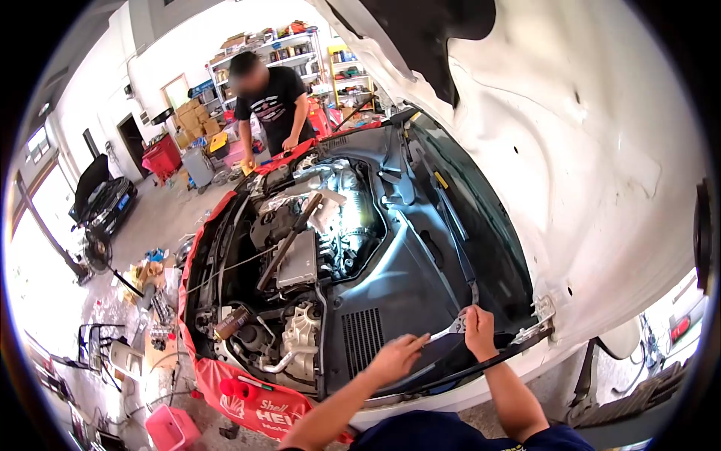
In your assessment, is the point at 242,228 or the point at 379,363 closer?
the point at 379,363

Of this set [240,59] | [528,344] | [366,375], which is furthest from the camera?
[240,59]

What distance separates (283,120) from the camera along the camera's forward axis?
4.886ft

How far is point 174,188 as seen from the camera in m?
3.763

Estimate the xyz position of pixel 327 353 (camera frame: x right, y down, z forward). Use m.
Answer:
(-0.093, 0.341, 0.614)

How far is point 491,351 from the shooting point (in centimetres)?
39.4

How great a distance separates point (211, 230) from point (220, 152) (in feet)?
9.329

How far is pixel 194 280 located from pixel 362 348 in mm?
975

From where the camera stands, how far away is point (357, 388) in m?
0.417

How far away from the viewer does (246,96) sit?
1.291m

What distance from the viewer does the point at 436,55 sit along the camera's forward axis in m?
0.373

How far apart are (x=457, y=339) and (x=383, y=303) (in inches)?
9.67

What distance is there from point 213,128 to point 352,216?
174.74 inches

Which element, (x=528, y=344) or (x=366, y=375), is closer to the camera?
(x=528, y=344)

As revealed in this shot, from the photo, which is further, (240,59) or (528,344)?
(240,59)

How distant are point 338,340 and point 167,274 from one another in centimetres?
246.1

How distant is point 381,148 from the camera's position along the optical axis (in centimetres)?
121.9

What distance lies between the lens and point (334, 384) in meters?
0.571

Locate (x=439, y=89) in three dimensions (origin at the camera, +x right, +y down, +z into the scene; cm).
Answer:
(23.4, -43.3, 54.6)

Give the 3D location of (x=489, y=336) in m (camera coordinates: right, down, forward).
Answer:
(0.276, 0.210, 0.401)

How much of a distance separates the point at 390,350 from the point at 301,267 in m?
0.469

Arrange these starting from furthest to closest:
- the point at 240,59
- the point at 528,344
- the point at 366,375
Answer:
the point at 240,59 → the point at 366,375 → the point at 528,344

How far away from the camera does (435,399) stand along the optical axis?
1.569 feet
